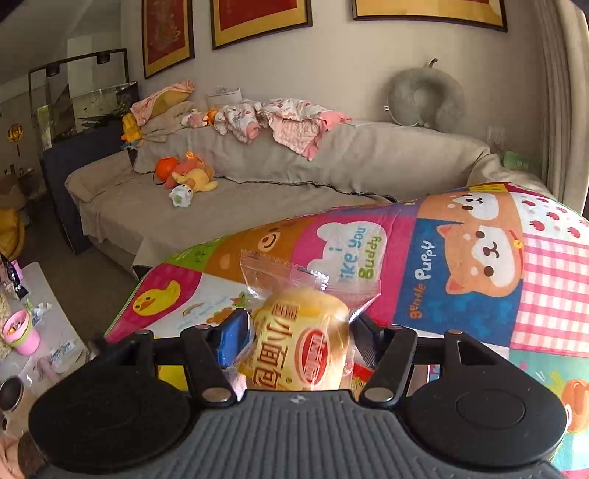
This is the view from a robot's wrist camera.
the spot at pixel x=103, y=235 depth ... 130.2cm.
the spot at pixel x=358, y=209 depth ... 55.5cm.
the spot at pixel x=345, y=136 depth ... 101.4cm.
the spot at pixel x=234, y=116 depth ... 118.0cm.
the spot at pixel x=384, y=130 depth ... 95.7cm.
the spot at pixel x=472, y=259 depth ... 36.4cm.
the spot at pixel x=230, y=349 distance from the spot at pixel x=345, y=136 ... 105.5cm.
